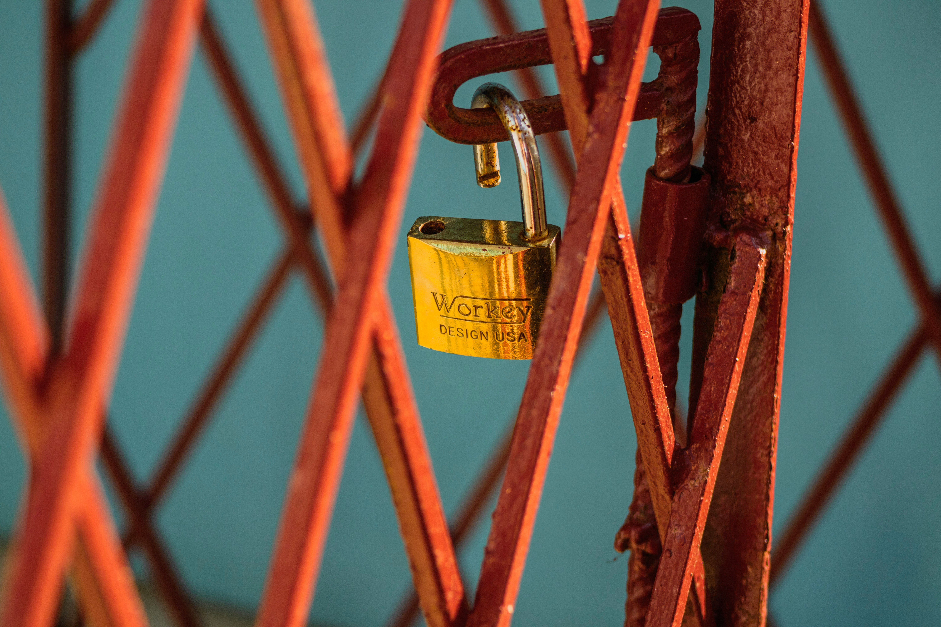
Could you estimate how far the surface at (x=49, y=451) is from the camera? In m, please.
0.274 metres
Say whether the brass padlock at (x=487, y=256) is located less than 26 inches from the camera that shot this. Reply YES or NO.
YES
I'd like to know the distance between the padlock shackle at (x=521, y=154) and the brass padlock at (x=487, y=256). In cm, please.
6.5 centimetres
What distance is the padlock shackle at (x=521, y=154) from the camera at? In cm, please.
40.4 centimetres
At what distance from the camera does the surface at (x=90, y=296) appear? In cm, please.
27.4 centimetres
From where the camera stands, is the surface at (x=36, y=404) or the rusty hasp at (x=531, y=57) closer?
The surface at (x=36, y=404)
